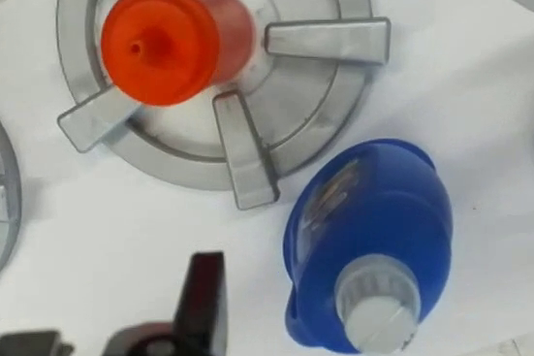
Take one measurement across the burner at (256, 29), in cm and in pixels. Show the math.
Physical size ≈ 13.5 cm
Edge pixels: (59, 41), (388, 22)
Apparent size = sqrt((388 - 59)^2 + (41 - 22)^2) = 330 px
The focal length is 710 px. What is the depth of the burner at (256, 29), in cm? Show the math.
Distance = focal length * physical size / apparent size = 710 * 13.5 / 330 = 29.0 cm
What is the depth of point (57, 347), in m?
0.113
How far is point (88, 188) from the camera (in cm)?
31.7
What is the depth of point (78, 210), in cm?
32.0
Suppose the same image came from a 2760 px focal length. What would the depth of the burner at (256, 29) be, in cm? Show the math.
Distance = focal length * physical size / apparent size = 2760 * 13.5 / 330 = 112.9 cm
